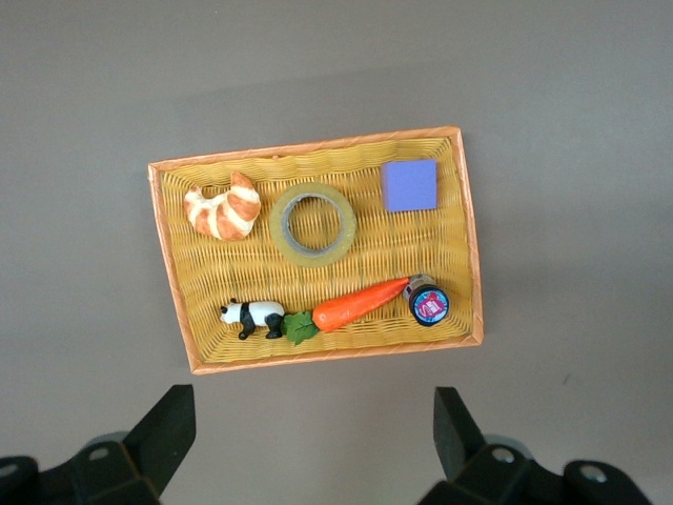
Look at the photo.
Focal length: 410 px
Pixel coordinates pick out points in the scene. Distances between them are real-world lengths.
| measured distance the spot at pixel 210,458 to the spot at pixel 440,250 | 48 cm |
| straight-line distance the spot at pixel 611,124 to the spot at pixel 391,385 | 48 cm |
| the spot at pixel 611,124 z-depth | 56 cm |
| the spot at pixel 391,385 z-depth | 61 cm |
